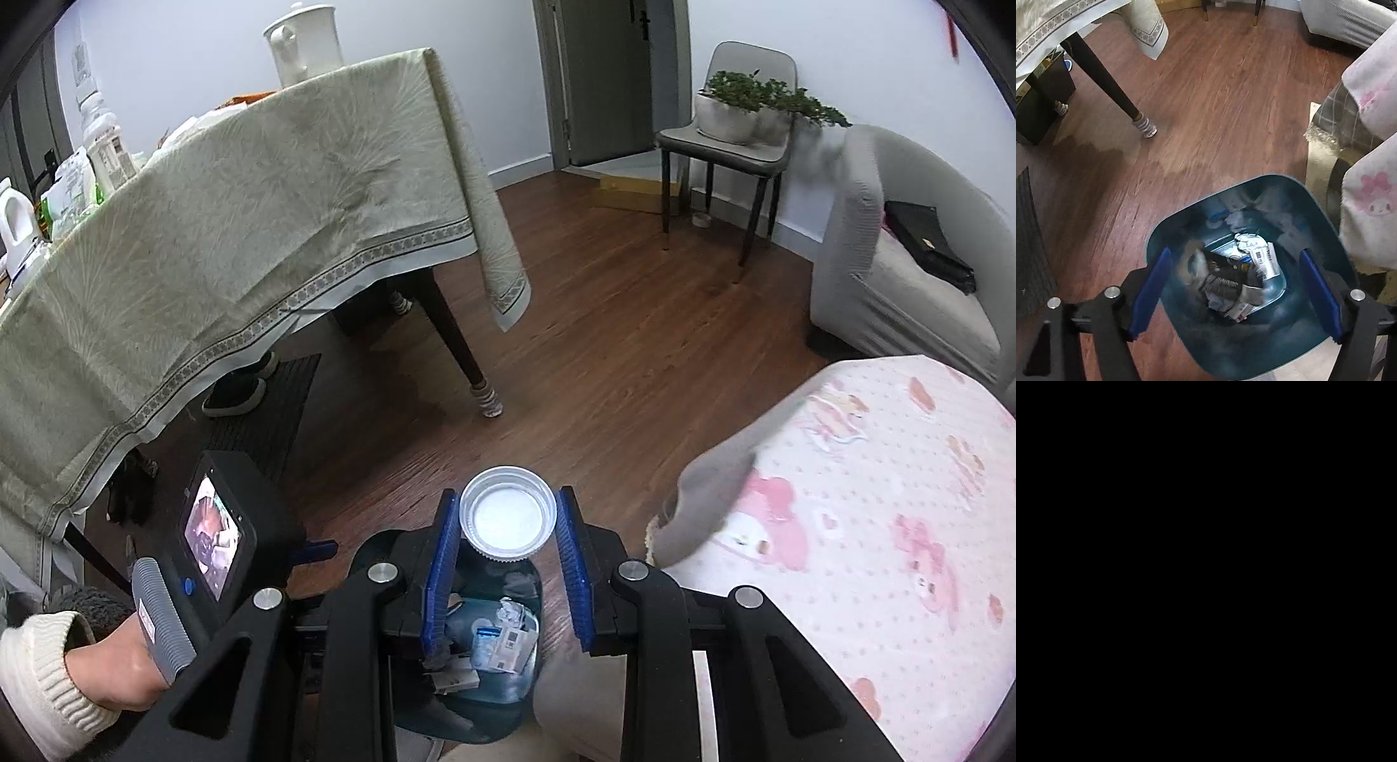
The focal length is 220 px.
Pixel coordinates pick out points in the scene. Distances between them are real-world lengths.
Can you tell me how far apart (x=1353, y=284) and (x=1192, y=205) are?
0.228m

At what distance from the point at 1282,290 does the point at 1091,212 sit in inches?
22.27

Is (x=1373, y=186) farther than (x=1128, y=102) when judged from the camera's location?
No

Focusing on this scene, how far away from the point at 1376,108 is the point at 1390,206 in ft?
0.398

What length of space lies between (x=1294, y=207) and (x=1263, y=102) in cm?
50.3

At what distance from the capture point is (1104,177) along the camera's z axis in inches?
24.56

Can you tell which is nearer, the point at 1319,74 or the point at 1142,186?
the point at 1142,186

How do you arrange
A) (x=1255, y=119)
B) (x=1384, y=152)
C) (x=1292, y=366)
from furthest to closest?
(x=1255, y=119) > (x=1292, y=366) > (x=1384, y=152)

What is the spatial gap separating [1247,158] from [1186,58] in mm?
581

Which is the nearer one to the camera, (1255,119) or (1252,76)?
(1255,119)

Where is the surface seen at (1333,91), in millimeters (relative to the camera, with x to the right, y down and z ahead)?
(204, -167, 282)

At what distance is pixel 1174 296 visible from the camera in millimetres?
289

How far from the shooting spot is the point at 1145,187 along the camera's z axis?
595mm

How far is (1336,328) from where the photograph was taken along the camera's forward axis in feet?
0.171

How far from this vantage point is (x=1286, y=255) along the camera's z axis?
0.431m

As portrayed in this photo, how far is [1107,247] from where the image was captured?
540 millimetres

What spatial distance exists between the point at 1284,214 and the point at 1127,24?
46.7cm

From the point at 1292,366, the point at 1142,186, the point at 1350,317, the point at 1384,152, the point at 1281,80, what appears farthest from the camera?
the point at 1281,80

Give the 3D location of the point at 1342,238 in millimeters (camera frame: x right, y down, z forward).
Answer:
(166, 59, 223)

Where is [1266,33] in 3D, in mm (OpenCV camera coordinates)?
(287, -828, 877)

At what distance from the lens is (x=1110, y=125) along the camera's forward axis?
2.321 feet

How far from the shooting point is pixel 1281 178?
0.261 meters

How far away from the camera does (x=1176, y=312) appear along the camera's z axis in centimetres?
25.2
